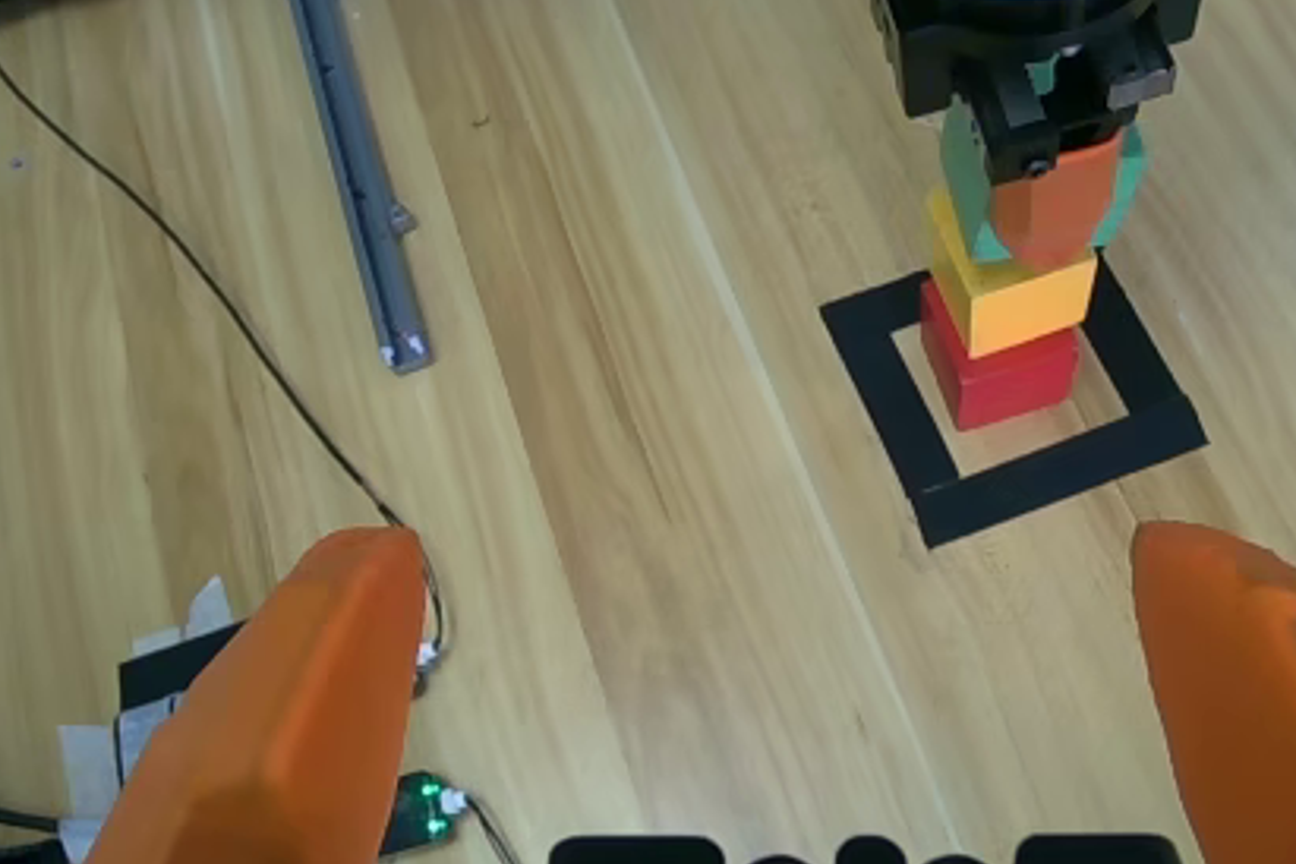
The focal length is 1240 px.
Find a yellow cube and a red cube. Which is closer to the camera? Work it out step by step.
Yellow cube: pixel (1001, 301), depth: about 36.3 cm
Red cube: pixel (1023, 379), depth: about 40.9 cm
Depths: 36.3 < 40.9
Closer to the camera: yellow cube
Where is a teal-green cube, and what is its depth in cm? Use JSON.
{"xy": [1133, 140], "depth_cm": 29.7}
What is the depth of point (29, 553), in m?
0.463
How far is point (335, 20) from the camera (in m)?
0.524
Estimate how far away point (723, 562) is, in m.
0.426
